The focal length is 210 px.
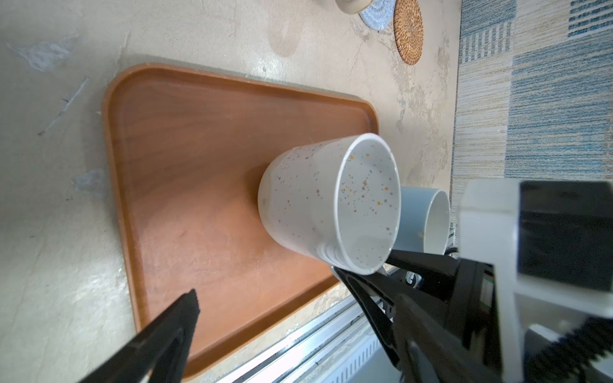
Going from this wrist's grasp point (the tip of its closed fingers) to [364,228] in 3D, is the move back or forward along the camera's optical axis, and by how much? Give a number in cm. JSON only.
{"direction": "forward", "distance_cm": 9.2}

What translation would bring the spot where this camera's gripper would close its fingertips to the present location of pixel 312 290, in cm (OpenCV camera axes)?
(2.3, 6.9, 16.7)

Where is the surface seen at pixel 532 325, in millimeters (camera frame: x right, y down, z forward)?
(111, 61, 100)

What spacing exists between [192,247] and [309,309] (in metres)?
0.172

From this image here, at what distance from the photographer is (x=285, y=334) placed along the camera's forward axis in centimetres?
24.9

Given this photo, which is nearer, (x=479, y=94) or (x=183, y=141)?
(x=183, y=141)

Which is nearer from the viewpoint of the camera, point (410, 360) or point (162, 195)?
point (410, 360)

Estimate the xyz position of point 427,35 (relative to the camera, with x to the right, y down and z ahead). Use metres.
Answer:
(0.274, -0.285, 0.437)

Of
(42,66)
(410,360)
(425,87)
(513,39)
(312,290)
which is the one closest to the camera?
(410,360)

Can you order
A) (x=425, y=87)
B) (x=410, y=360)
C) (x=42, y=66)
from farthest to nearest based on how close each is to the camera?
(x=425, y=87) → (x=42, y=66) → (x=410, y=360)

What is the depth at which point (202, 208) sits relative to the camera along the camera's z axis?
0.176 metres

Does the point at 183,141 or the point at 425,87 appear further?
the point at 425,87

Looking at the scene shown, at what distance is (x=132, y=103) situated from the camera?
0.142 metres

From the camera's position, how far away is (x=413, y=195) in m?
0.233

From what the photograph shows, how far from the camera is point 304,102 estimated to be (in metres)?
0.237

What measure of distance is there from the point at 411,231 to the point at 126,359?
0.745ft

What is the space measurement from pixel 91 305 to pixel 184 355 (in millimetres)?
105

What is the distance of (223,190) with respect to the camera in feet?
0.611

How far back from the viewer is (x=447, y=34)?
0.505 meters

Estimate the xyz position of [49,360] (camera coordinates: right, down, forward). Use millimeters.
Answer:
(-148, 100, 129)

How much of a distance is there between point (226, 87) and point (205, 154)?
5.5 centimetres

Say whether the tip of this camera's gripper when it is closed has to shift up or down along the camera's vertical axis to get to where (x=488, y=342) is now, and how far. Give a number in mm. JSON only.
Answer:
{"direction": "down", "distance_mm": 29}

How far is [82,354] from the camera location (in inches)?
5.44

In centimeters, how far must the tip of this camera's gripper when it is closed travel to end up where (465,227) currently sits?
8.6

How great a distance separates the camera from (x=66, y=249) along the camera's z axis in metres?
0.130

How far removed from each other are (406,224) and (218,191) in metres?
0.188

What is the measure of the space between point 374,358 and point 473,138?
58.5cm
